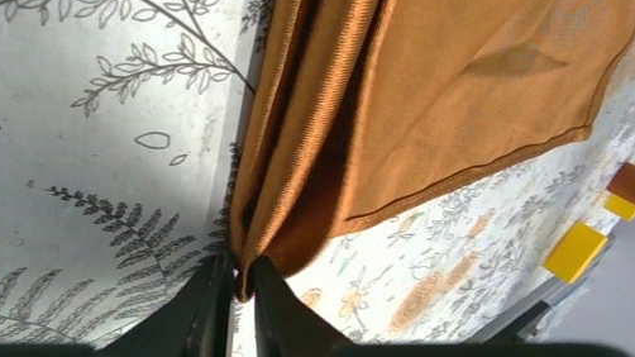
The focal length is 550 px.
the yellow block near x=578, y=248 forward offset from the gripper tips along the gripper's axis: 7.2 inches
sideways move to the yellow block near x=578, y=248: right: 11.5 inches
